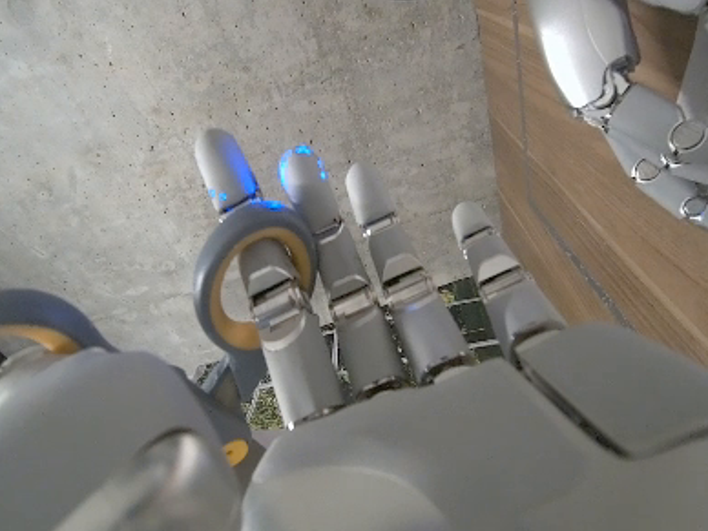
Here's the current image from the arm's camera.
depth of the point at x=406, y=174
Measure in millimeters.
Around 955mm
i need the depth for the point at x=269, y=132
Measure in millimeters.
Around 895mm
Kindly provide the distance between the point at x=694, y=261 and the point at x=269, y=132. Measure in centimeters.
Around 77cm
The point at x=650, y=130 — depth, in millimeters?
Around 229mm
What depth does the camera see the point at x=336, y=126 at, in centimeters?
Around 89cm
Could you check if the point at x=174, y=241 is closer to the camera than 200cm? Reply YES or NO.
YES
